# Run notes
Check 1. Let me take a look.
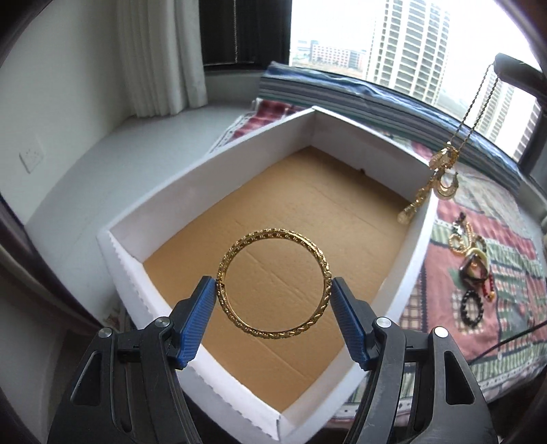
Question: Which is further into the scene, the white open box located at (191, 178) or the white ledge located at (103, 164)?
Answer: white ledge

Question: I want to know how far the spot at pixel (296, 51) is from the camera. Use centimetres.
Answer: 60.7

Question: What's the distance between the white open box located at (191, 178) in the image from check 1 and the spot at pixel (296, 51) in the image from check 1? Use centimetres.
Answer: 71.9

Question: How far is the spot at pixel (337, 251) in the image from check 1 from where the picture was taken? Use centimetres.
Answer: 31.0

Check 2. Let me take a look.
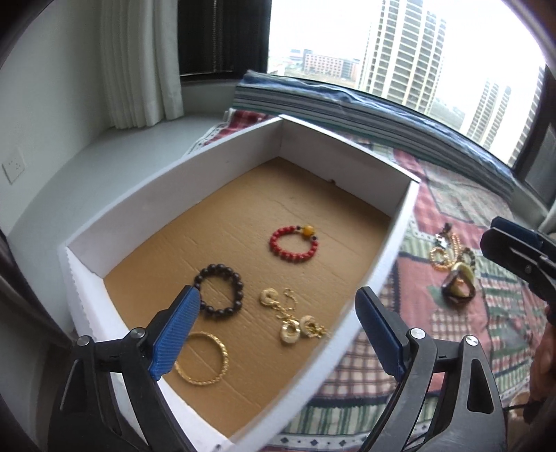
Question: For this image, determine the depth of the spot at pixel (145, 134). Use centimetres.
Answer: 59.4

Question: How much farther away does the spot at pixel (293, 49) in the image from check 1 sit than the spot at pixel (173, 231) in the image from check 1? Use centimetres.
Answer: 28.5

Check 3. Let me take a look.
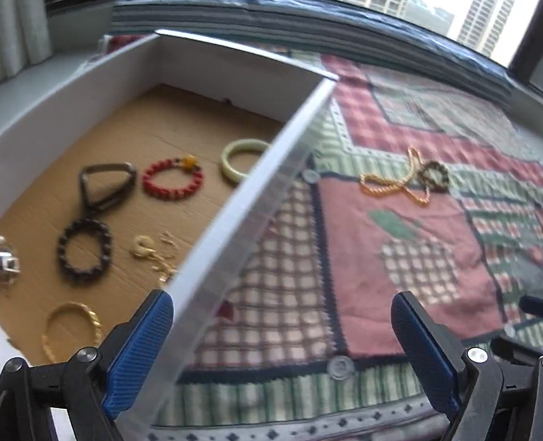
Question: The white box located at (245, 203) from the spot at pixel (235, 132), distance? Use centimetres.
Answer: 22.9

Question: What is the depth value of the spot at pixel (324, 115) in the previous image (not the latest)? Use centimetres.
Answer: 59.0

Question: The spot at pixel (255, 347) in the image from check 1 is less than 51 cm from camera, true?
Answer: yep

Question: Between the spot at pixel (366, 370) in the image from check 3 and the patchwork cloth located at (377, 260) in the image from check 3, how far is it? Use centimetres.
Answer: 12.6

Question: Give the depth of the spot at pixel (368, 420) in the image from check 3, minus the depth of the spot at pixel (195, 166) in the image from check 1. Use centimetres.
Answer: -7.4

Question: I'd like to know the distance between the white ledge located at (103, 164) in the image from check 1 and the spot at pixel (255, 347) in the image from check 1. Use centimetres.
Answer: 66.4

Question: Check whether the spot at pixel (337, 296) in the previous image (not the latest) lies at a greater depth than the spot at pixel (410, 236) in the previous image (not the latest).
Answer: nope

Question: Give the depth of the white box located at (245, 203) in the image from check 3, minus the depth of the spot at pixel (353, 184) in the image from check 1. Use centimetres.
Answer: -20.2

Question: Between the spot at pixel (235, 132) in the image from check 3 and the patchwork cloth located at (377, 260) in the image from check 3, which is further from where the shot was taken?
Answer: spot at pixel (235, 132) in the image from check 3

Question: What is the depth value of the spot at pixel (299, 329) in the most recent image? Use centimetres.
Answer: 25.1

